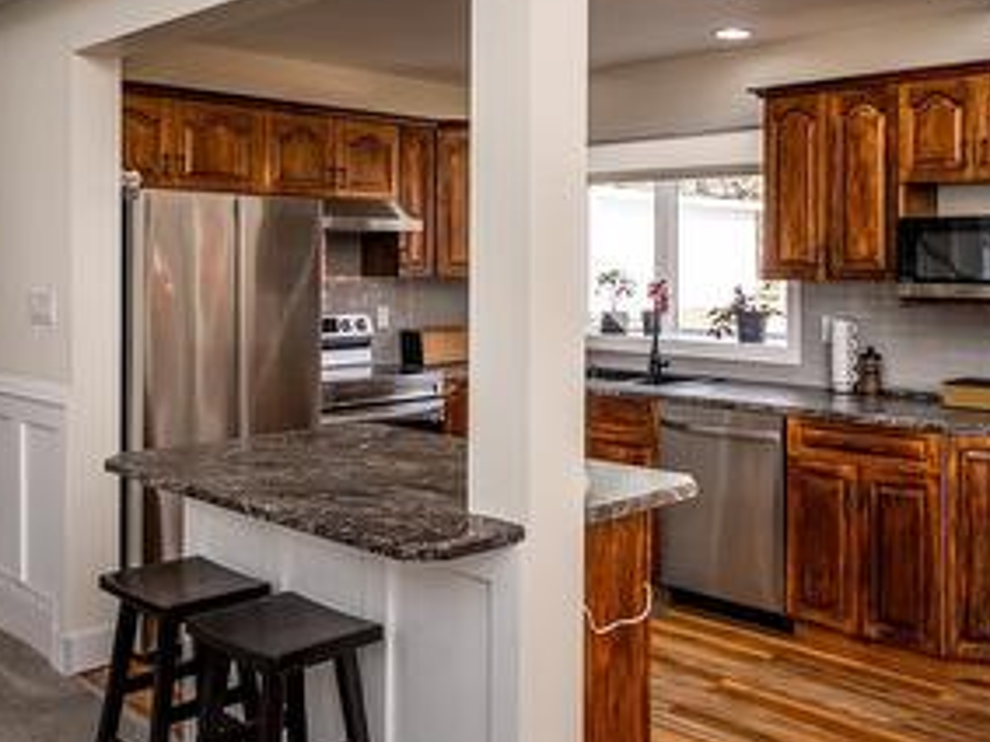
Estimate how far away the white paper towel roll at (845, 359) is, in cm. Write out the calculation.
Opposite edges: (843, 317), (843, 393)
Actual size ≈ 32.8 cm
Size in pixels = 393 − 317 = 76 px
Focal length ≈ 1100 px
Distance from the camera = focal length × actual size ÷ size in pixels = 1100 × 32.8 ÷ 76 = 474.7 cm
